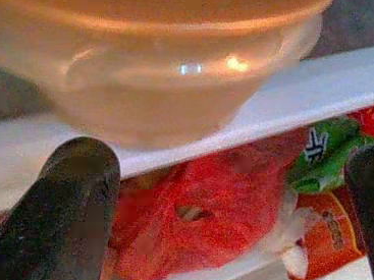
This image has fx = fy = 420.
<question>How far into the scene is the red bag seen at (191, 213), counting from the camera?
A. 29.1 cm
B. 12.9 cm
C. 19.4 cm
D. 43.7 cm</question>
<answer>A.</answer>
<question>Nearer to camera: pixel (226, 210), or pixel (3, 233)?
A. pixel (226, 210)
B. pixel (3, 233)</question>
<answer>B.</answer>
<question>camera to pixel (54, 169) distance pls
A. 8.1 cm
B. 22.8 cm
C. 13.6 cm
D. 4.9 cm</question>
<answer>A.</answer>
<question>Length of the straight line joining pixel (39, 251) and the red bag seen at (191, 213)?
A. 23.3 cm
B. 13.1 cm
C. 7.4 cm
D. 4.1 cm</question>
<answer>A.</answer>
